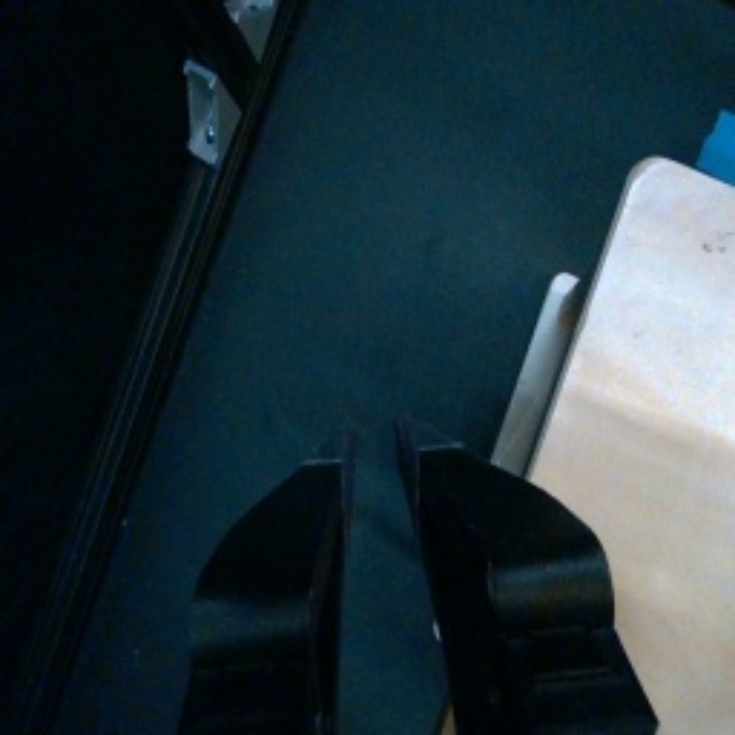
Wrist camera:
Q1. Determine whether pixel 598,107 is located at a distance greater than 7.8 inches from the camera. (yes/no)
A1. yes

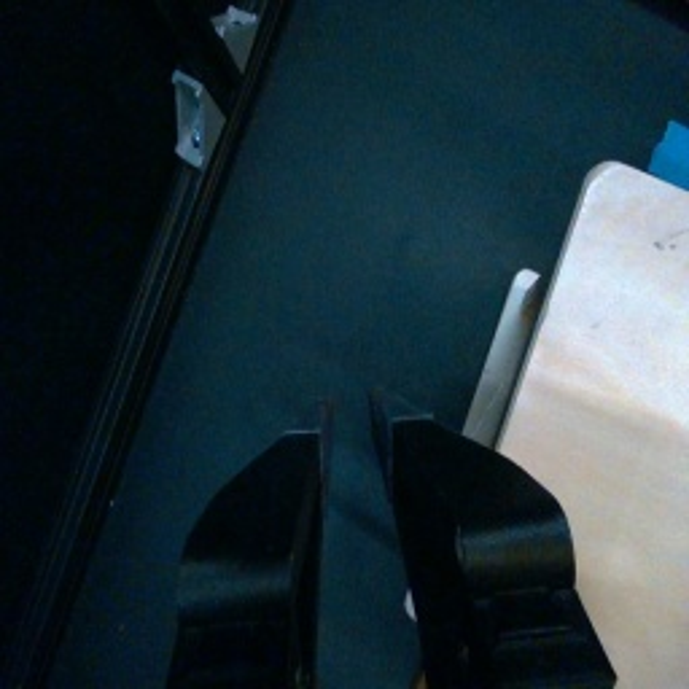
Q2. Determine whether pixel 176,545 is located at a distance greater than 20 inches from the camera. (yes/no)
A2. no

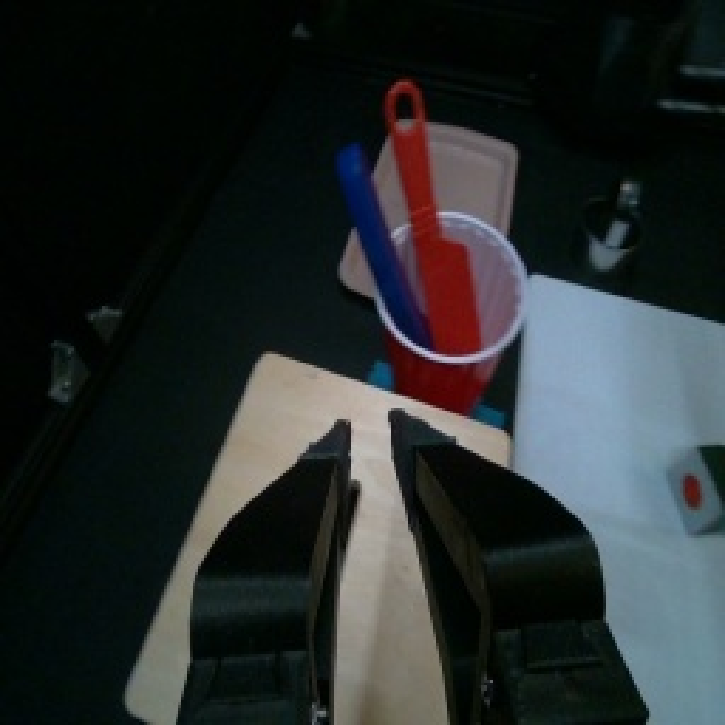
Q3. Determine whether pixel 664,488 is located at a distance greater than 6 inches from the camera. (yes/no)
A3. yes

